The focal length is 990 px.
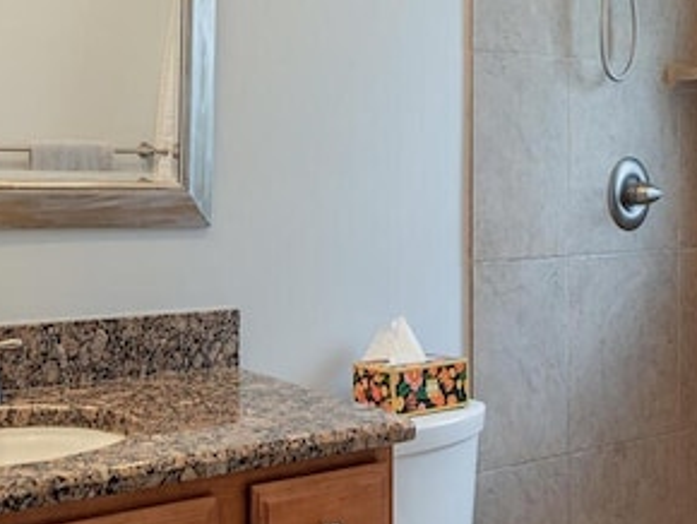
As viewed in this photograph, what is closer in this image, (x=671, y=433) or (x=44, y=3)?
(x=44, y=3)

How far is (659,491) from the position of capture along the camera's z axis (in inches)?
108

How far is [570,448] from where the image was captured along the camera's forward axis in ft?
8.29

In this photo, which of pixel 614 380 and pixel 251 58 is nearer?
pixel 251 58

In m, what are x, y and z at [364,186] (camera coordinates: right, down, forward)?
(0.03, -0.16, 2.10)

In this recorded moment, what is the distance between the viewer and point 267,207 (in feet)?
6.43

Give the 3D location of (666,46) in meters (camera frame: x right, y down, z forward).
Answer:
(0.84, -0.57, 2.68)

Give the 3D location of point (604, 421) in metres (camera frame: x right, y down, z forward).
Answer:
(0.63, 0.39, 2.60)

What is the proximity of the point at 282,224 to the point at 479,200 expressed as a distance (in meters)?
0.53

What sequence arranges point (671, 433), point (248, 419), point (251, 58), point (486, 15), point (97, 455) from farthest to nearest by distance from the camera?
point (671, 433) → point (486, 15) → point (251, 58) → point (248, 419) → point (97, 455)

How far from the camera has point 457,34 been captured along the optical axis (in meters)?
2.24

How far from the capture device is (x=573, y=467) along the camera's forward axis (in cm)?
253

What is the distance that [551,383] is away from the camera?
2.48 meters

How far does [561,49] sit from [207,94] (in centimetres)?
100

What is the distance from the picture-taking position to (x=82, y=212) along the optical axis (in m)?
1.72

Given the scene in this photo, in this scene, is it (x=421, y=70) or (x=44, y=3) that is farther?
(x=421, y=70)

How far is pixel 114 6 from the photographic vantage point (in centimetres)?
174

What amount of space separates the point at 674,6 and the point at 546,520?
1371 mm

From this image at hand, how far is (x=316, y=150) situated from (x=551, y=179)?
689mm

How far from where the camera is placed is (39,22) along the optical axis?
1659 millimetres

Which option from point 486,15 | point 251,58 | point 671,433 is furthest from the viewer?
point 671,433

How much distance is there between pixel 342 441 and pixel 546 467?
1180mm

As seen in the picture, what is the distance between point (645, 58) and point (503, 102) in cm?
53
